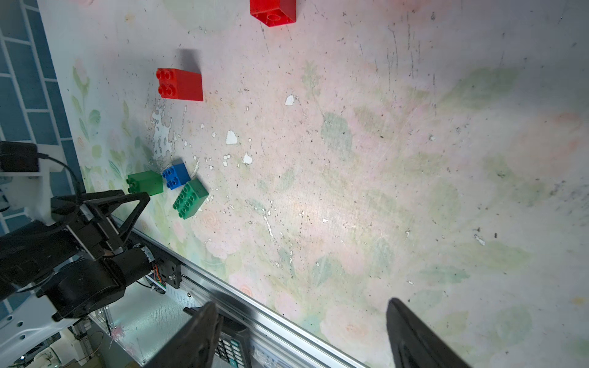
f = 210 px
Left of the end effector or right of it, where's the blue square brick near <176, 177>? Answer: Left.
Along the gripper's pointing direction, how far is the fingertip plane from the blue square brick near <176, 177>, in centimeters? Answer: About 23.9 centimeters.
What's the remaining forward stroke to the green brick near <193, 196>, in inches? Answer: About 8.6 inches.
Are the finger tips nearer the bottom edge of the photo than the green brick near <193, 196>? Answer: Yes.
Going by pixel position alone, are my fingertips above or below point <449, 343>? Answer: Above.
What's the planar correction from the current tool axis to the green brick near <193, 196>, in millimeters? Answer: Left by 163 millimeters, down by 62 millimeters.
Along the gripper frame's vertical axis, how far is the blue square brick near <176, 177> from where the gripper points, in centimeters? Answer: Down by 4.2 centimeters.
